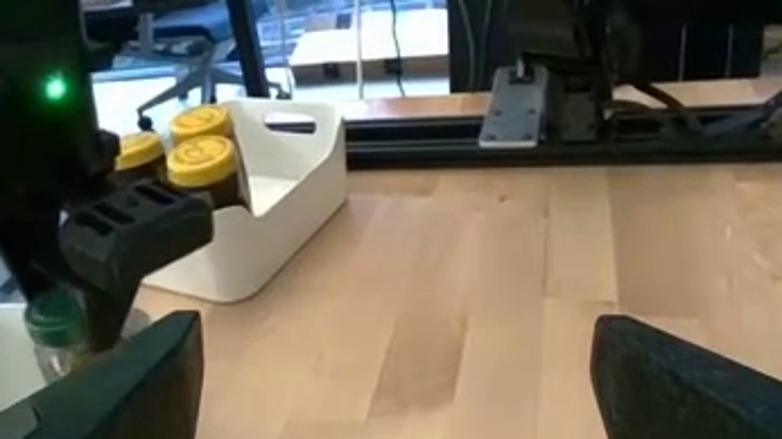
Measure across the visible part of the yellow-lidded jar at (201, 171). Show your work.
Actual size ≈ 4.9 cm
Edge pixels: (168, 171), (240, 171)
Size in pixels = 240 - 168 = 72 px
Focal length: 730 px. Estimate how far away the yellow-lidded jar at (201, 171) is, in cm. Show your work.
Depth = focal length * actual size / size in pixels = 730 * 4.9 / 72 = 49.7 cm
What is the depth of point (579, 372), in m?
0.422
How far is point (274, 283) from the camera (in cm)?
55.2
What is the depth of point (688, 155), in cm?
59.6
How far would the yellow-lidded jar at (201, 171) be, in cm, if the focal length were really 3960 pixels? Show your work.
Depth = focal length * actual size / size in pixels = 3960 * 4.9 / 72 = 269.5 cm
